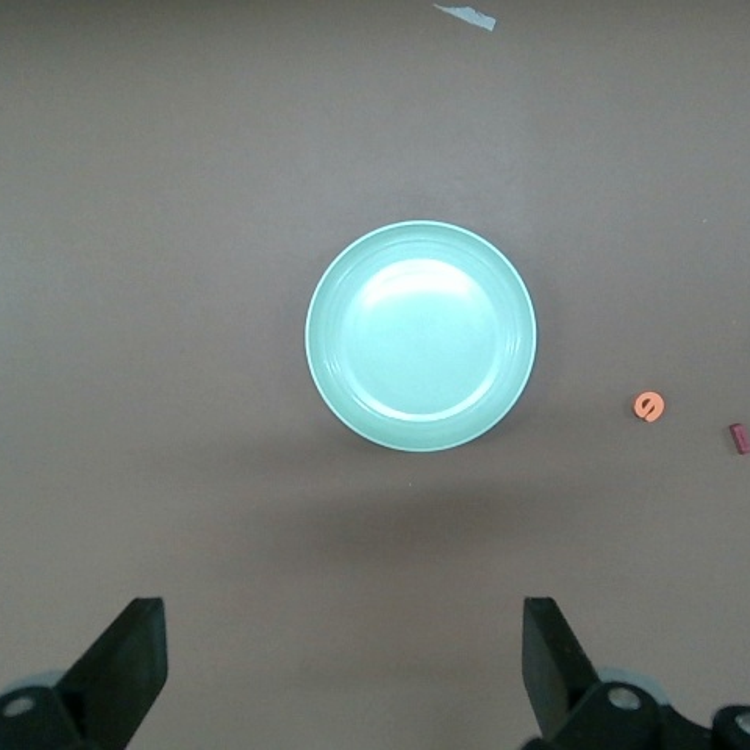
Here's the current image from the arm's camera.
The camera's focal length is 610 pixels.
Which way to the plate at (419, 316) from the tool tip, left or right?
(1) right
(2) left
1
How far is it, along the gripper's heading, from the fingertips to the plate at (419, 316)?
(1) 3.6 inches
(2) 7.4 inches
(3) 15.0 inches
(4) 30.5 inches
3
